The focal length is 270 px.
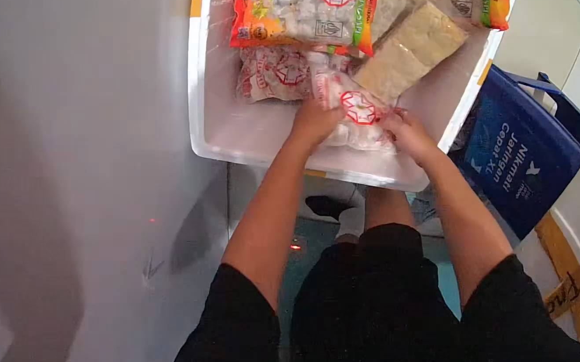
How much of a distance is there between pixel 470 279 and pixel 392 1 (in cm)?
42.4

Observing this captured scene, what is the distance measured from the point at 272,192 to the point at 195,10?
267mm

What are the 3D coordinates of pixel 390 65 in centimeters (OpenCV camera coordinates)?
(16.2, -19.4, 39.6)

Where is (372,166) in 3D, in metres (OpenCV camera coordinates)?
(0.147, -0.026, 0.466)

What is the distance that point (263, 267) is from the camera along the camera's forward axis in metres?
0.312

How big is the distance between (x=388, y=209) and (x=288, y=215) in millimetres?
310

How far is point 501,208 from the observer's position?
529 mm

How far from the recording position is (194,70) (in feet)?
1.140

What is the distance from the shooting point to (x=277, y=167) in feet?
1.145

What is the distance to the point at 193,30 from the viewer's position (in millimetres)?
309

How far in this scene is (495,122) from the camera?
0.510 meters

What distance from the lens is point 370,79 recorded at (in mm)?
441

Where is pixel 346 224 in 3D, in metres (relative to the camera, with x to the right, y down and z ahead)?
(0.184, 0.142, 0.863)

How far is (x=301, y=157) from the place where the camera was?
0.360m

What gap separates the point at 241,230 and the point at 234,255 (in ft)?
0.105

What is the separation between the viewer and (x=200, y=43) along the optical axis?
0.317 meters
